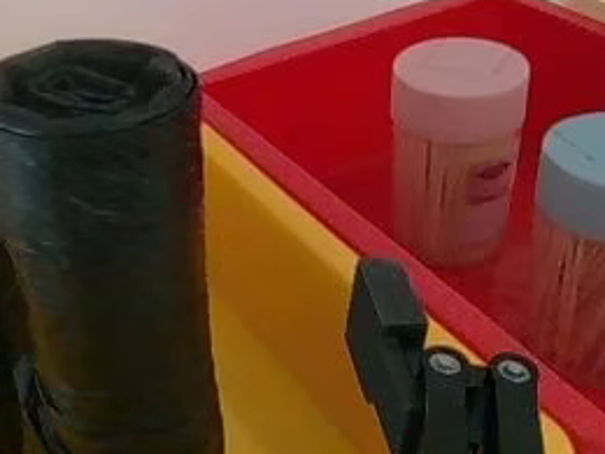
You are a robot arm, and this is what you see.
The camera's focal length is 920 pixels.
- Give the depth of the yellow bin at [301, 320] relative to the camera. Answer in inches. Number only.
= 13.1
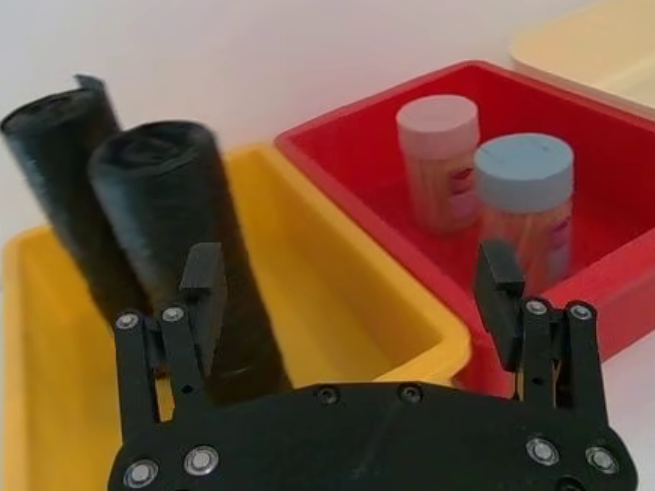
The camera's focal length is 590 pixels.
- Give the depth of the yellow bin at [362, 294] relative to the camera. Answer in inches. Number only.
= 13.3
